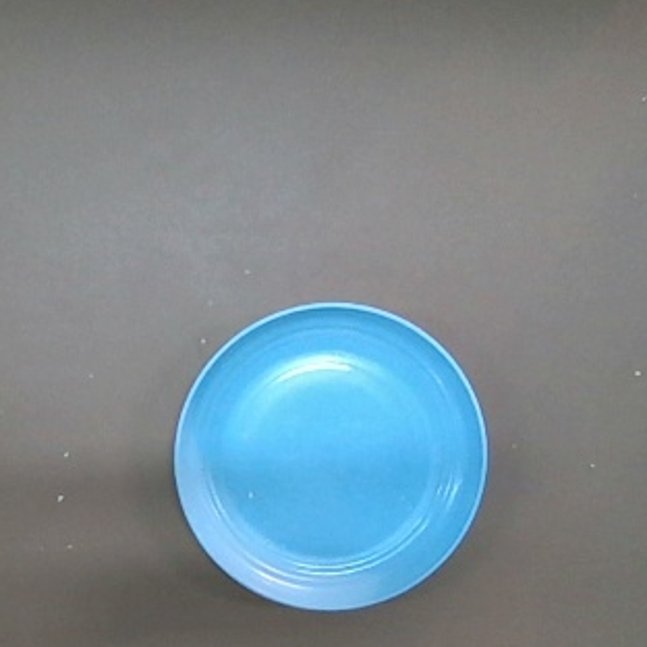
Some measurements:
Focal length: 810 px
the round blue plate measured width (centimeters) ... 20.1
